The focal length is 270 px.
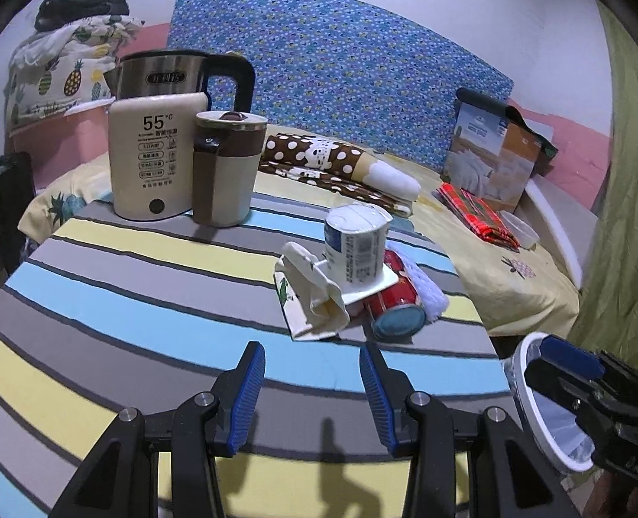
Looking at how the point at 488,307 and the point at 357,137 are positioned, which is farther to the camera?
the point at 357,137

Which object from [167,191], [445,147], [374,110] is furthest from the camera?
[445,147]

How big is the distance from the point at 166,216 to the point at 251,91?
8.11 inches

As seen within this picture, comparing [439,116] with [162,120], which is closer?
[162,120]

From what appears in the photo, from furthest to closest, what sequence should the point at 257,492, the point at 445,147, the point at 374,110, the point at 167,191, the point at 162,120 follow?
1. the point at 445,147
2. the point at 374,110
3. the point at 167,191
4. the point at 162,120
5. the point at 257,492

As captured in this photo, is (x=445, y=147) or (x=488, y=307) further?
(x=445, y=147)

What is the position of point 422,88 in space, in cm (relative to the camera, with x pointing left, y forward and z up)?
(-54.2, 113.0, 91.1)

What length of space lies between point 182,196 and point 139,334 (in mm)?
196

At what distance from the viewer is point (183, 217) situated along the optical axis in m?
0.31

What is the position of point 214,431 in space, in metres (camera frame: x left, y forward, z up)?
(0.030, 0.060, -0.048)

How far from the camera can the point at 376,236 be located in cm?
19.3

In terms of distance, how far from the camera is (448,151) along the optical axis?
4.273 feet

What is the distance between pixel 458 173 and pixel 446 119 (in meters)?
0.33

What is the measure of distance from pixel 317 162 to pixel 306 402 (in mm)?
641

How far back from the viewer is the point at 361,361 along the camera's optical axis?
10.9 centimetres

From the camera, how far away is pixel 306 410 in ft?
0.53

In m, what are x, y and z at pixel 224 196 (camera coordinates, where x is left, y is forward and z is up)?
(0.109, 0.290, 0.074)

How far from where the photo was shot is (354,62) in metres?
1.05

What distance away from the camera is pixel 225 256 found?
0.27 metres

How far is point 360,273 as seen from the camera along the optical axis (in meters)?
0.20

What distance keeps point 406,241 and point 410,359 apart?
0.744 ft

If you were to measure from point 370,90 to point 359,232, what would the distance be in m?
1.30

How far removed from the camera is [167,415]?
0.06m
